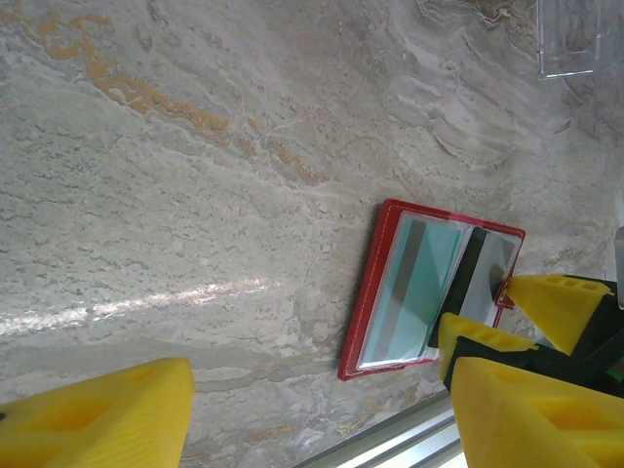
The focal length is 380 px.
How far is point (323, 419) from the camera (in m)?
0.224
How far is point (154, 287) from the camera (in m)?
0.150
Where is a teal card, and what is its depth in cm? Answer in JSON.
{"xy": [414, 283], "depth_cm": 22.5}
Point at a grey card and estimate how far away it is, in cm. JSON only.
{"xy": [485, 268], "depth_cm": 26.1}
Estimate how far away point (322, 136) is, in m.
0.175
